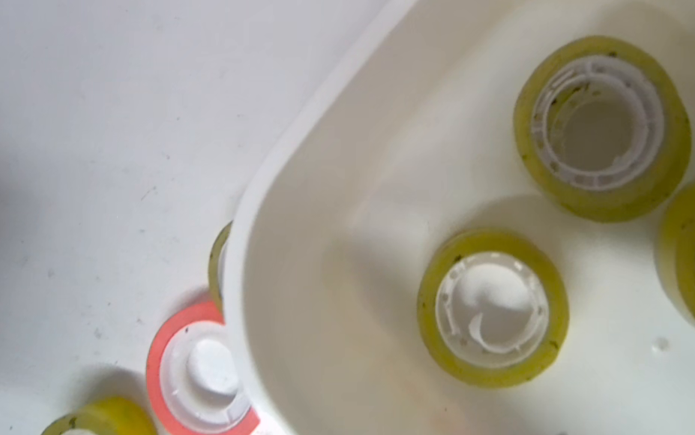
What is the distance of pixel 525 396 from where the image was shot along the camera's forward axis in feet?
0.587

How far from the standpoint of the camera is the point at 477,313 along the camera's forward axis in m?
0.180

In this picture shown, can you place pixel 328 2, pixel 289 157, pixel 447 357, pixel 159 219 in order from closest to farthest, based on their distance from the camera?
pixel 289 157
pixel 447 357
pixel 328 2
pixel 159 219

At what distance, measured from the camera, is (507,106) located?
0.174 metres

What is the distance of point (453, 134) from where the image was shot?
0.180m

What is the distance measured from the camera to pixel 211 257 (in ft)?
0.660

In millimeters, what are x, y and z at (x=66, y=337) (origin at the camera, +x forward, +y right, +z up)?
(230, -117, -46)

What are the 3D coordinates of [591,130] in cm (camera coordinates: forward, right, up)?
(14.4, 7.4, 2.4)

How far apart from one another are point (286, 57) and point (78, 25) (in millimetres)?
96

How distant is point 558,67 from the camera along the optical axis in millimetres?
136

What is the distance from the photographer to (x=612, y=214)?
0.143 m

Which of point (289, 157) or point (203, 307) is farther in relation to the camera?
point (203, 307)

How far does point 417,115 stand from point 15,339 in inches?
7.68

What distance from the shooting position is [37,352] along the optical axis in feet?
0.767

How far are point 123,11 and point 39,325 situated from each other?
0.130 metres

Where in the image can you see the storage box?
(358, 138)

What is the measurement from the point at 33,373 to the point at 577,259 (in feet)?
0.748

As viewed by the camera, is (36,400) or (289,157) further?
(36,400)
